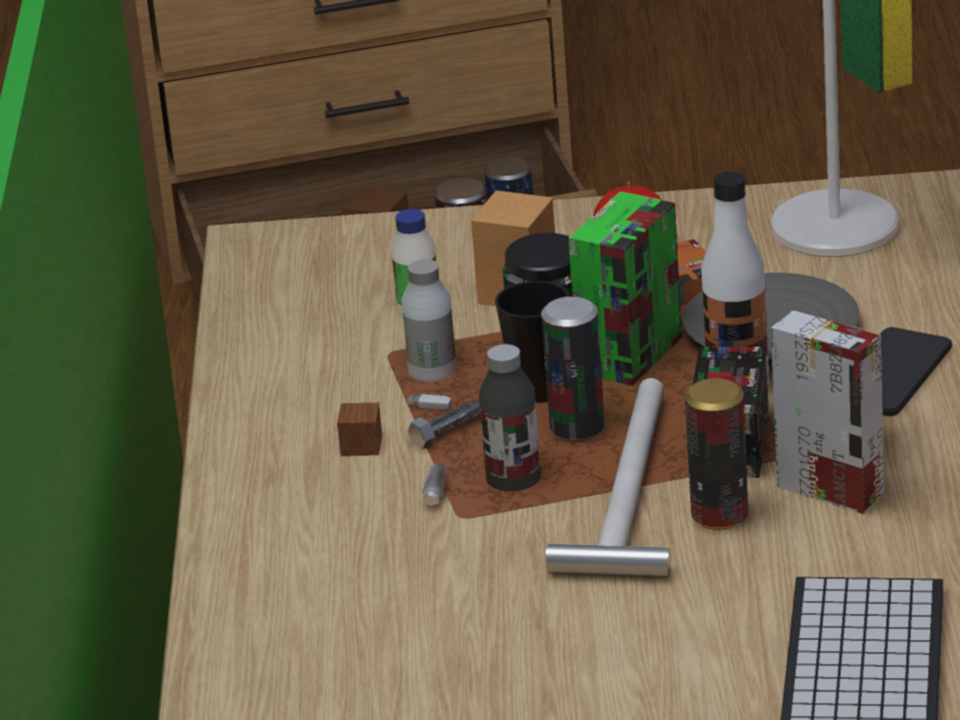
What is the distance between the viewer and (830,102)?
364.0 centimetres

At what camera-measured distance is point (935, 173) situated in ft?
12.502

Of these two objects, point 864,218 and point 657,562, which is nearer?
point 657,562

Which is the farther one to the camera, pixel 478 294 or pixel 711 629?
pixel 478 294

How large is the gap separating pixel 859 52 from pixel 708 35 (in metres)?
2.160

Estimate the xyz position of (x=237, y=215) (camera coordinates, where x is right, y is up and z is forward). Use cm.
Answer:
(-34.8, 20.7, 506.6)

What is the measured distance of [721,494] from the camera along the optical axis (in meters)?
3.207

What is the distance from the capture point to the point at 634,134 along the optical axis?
534.7 cm

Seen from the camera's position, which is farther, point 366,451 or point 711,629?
point 366,451

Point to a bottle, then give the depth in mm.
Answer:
(733, 273), 3349 mm

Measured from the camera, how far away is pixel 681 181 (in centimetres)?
520.1

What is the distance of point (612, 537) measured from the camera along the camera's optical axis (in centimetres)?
318.5

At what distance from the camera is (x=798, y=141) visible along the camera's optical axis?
17.342 feet

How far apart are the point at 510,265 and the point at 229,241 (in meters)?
0.417

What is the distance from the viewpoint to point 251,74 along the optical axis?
4.900m

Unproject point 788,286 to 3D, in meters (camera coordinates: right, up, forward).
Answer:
(0.314, 0.075, 3.590)

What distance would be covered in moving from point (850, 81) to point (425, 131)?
794 millimetres

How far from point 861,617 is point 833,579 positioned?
65 mm

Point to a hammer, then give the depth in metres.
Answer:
(621,508), 3.226 metres
